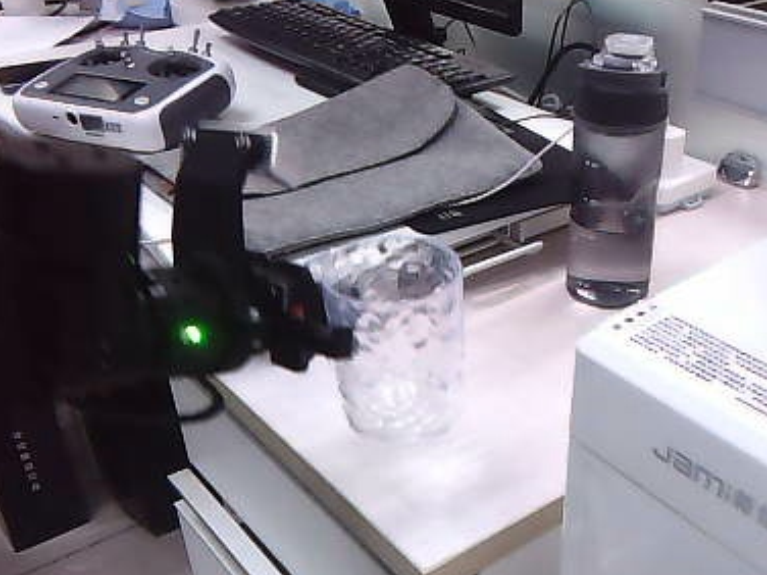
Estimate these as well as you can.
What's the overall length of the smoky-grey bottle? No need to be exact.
Looks like 8 inches.

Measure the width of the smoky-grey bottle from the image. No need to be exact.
3 inches

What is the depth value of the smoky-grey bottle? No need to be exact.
27 inches or so.

